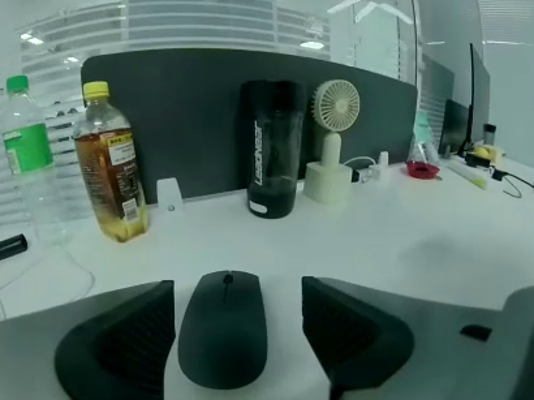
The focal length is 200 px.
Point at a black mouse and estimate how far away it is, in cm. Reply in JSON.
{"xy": [222, 351], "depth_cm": 10.0}
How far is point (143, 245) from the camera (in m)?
0.238
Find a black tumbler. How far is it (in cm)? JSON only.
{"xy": [271, 106], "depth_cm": 22.7}
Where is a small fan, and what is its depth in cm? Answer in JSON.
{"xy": [337, 98], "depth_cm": 29.4}
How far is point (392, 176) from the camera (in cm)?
44.0
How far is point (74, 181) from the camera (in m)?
0.287
